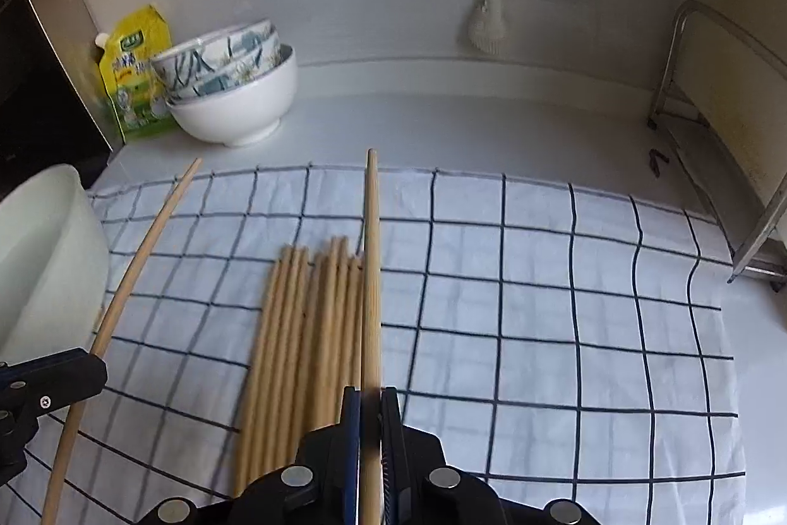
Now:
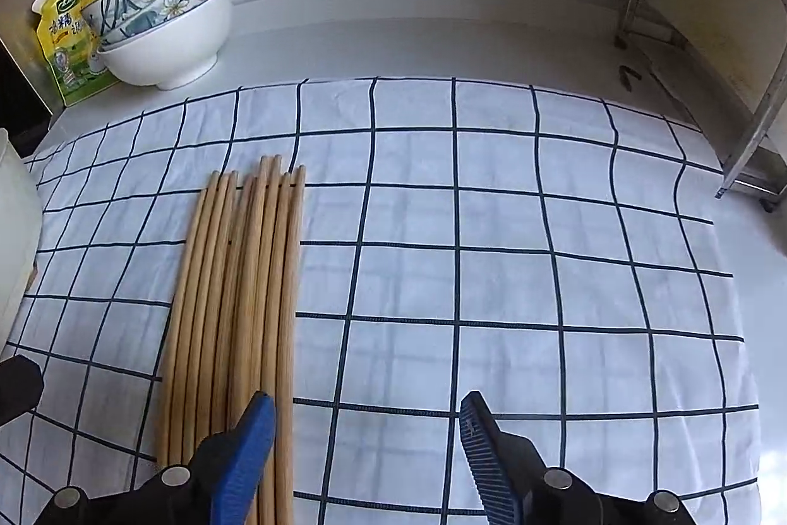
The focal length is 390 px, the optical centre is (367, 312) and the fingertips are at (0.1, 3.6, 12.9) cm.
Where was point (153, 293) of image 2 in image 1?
[230, 353]
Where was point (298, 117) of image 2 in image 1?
[365, 202]
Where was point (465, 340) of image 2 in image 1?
[500, 417]
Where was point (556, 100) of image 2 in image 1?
[592, 200]
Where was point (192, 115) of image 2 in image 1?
[263, 184]
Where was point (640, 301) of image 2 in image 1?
[647, 386]
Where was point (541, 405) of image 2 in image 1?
[557, 471]
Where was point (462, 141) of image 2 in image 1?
[509, 237]
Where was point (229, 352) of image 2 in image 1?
[305, 416]
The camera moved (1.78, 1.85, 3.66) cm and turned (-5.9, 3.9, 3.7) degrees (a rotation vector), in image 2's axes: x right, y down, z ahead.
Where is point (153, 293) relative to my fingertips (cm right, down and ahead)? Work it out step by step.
Same point in image 1: (230, 353)
Lens distortion: too large to triangulate
Estimated depth: about 19.0 cm
Right of the camera: about -11.7 cm
Down from the camera: about -1.1 cm
Offset = (right, down, depth) - fingertips = (-11.7, -1.1, 19.0) - (0.1, 3.6, 12.9) = (-11.8, -4.7, 6.1) cm
If I closed now, would that point be between the fingertips? no
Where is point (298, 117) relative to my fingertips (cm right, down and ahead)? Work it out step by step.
Same point in image 1: (365, 202)
Lens distortion: too large to triangulate
Estimated depth: about 21.8 cm
Right of the camera: about -4.3 cm
Down from the camera: about -12.1 cm
Offset = (right, down, depth) - fingertips = (-4.3, -12.1, 21.8) - (0.1, 3.6, 12.9) = (-4.4, -15.7, 8.9) cm
If I closed now, would that point be between the fingertips? no
